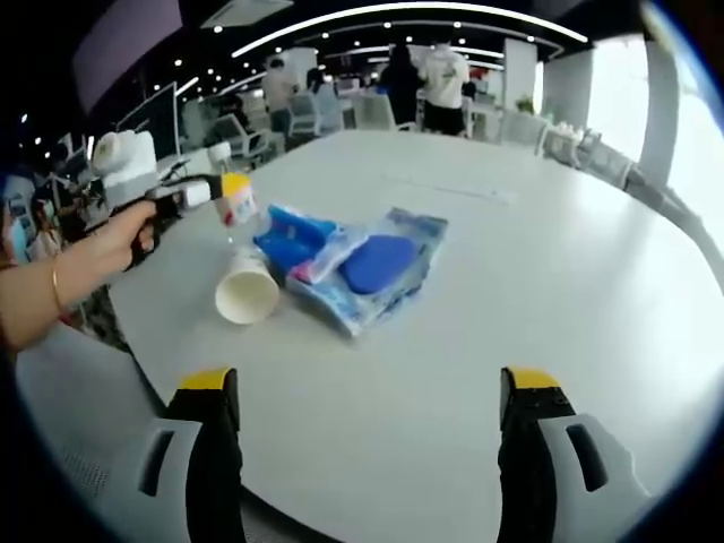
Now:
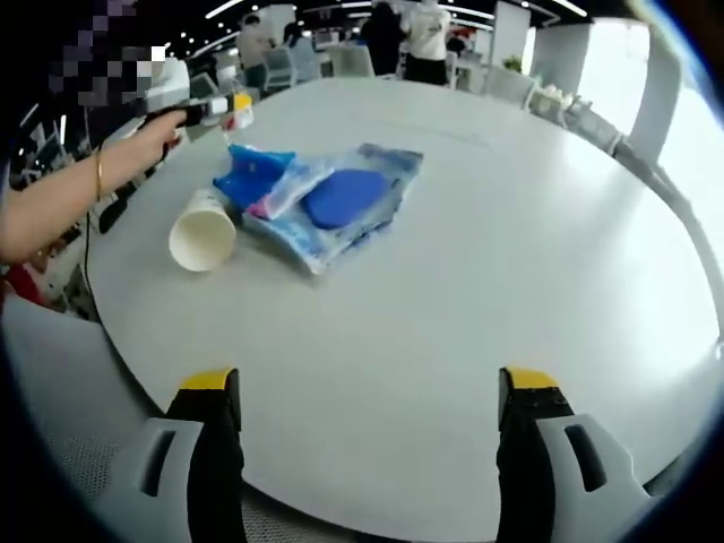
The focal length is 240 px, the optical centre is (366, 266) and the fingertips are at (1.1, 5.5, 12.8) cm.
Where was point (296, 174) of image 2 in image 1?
[336, 243]
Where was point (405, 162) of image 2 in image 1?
[432, 228]
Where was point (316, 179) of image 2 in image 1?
[353, 246]
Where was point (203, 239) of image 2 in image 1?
[247, 296]
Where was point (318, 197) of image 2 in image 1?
[355, 263]
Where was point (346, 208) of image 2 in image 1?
[380, 274]
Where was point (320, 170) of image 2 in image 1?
[356, 237]
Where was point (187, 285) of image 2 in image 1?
[228, 335]
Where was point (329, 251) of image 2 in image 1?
[366, 315]
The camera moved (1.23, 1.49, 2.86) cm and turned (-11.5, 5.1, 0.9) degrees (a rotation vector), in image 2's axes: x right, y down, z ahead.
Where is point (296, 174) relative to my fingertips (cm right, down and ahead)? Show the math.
In image 1: (336, 243)
Lens distortion: too large to triangulate
Estimated depth ≈ 21.0 cm
Right of the camera ≈ -6.7 cm
Down from the camera ≈ -8.7 cm
From the fingertips = (right, down, depth) − fingertips = (-6.7, -8.7, 21.0) − (1.1, 5.5, 12.8) = (-7.8, -14.2, 8.2) cm
Between the fingers? no
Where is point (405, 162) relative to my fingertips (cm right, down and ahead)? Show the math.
In image 1: (432, 228)
Lens distortion: too large to triangulate
Estimated depth ≈ 28.7 cm
Right of the camera ≈ 5.0 cm
Down from the camera ≈ -13.5 cm
From the fingertips = (right, down, depth) − fingertips = (5.0, -13.5, 28.7) − (1.1, 5.5, 12.8) = (3.9, -19.0, 15.9) cm
Between the fingers? no
